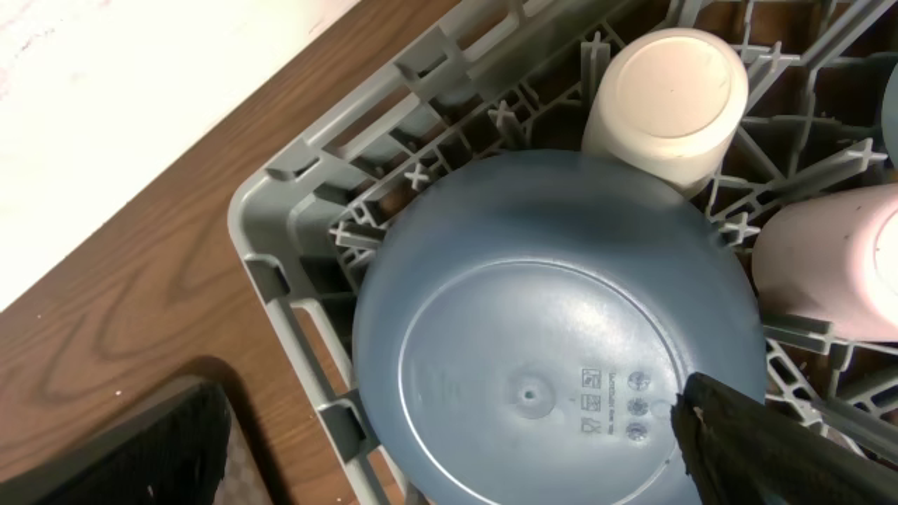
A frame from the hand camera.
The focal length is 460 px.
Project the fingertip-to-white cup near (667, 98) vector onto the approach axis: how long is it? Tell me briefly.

Roughly 0.121 m ahead of the tips.

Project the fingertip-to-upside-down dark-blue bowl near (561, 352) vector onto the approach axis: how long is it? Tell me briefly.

Roughly 0.073 m ahead of the tips.

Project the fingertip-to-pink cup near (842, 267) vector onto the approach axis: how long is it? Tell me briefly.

Roughly 0.081 m ahead of the tips.

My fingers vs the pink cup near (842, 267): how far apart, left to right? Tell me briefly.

My estimate is 0.149 m to the right.

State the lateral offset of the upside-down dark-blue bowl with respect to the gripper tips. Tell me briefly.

It's 0.045 m to the right.

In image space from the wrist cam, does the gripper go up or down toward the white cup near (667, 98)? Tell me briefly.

Head up to aim at the white cup near (667, 98).

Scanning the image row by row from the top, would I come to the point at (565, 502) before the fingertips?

No.

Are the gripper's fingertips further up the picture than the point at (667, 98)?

No.

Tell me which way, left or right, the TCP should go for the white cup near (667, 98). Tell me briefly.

Right.

